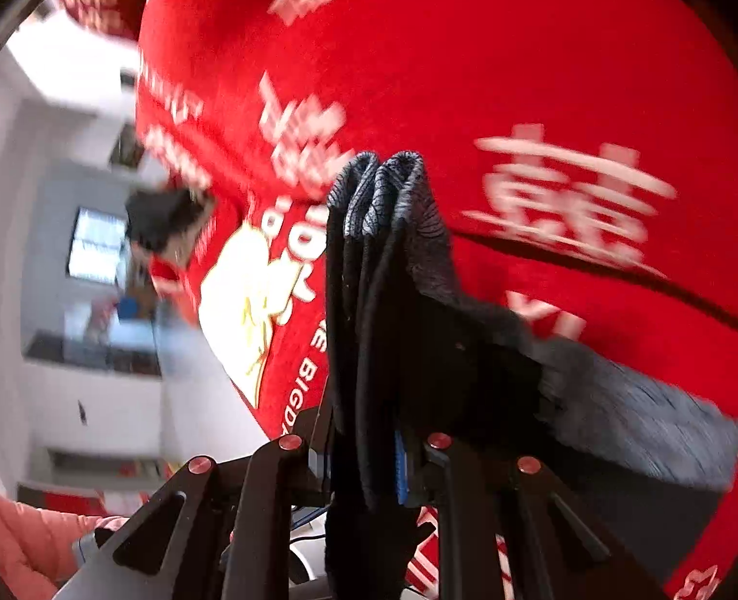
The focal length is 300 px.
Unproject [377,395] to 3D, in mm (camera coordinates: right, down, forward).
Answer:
(3, 29, 88)

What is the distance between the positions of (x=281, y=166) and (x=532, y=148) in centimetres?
43.8

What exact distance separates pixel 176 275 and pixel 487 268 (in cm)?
158.1

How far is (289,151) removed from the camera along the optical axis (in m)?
0.432

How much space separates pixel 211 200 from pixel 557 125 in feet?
4.132

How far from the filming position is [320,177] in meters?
0.451

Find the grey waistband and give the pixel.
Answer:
[384, 193]

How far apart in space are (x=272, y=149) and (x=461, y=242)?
35.9 centimetres

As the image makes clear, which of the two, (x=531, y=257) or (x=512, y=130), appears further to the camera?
(x=531, y=257)

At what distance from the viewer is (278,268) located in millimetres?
598

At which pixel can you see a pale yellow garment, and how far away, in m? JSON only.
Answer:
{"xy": [246, 309], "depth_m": 0.659}

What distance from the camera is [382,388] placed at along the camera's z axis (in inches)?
3.54

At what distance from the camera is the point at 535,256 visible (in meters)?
0.283

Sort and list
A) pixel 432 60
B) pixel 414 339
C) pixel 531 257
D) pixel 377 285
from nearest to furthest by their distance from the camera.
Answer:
pixel 377 285, pixel 414 339, pixel 432 60, pixel 531 257

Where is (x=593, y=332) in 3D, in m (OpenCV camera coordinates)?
(0.221, 0.030, 0.229)

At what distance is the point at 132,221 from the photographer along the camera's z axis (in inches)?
41.77

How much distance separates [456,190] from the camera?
29.7cm

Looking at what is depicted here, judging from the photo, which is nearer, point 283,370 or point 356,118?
point 356,118

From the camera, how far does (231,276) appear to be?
2.471ft
